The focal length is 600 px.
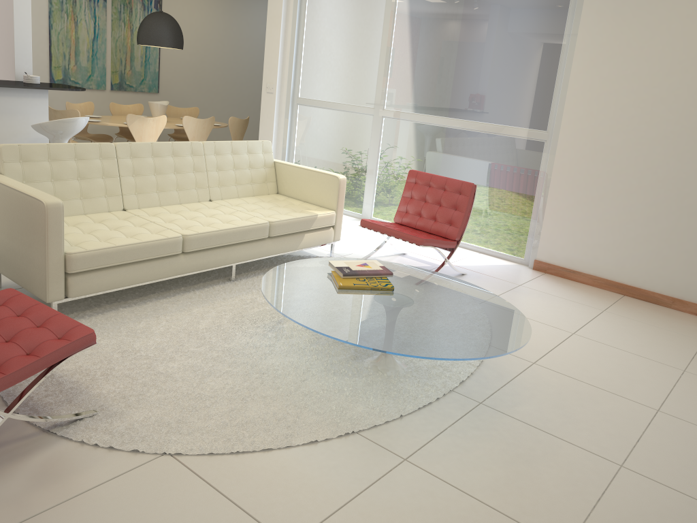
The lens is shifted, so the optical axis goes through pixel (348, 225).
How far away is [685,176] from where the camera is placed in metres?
4.78

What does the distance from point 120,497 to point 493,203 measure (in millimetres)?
4519

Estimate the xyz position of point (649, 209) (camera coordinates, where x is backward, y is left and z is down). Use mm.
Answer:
(-4973, -2480, -136)

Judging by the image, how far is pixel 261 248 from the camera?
15.0 ft

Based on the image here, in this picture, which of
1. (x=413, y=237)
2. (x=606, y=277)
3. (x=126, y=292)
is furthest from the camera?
(x=606, y=277)

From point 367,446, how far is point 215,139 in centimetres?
882

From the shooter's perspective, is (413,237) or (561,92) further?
(561,92)

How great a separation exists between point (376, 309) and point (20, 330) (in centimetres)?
164

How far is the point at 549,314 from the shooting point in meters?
4.51

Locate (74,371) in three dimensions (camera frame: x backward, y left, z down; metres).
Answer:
(-2.98, 1.35, 0.72)

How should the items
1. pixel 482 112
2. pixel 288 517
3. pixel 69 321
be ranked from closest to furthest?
1. pixel 288 517
2. pixel 69 321
3. pixel 482 112

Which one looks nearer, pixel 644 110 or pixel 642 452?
pixel 642 452

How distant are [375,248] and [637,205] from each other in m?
2.33

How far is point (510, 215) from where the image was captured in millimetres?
5812

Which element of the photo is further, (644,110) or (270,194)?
(270,194)

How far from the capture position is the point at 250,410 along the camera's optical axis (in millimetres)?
2804

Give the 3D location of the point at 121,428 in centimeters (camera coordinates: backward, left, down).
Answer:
(-256, 97, 86)

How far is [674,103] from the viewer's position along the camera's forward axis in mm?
4766

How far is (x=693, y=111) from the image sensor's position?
4.69 meters

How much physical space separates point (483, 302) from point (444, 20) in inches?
141

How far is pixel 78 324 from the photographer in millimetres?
2606

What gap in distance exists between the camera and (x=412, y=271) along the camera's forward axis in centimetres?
384

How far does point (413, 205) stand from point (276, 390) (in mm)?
2736
